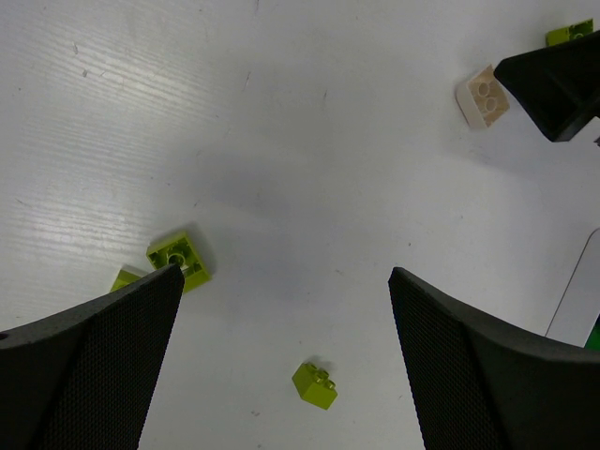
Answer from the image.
If this photo were flipped horizontally, would the small lego at (482, 98) appear on the left or right side of the gripper? Return JSON. Answer: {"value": "left"}
If the photo were rotated 180 degrees, which side of the small lego at (482, 98) would the yellow-green lego at (311, 380) be on, left or right? Return JSON. Answer: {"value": "right"}
